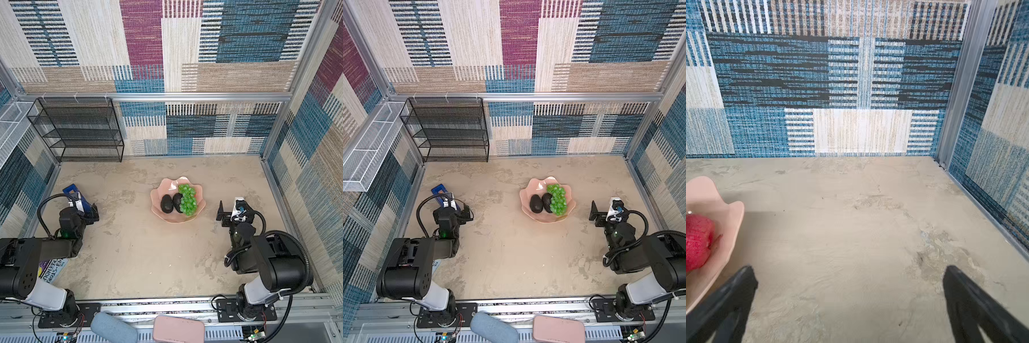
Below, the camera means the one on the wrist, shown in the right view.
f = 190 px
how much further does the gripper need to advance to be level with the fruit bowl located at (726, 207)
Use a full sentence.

In the gripper's forward direction, the gap from the tips to the fruit bowl located at (726, 207) measures 139 mm.

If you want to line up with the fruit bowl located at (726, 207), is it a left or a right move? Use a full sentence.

The fruit bowl located at (726, 207) lies to the gripper's left.

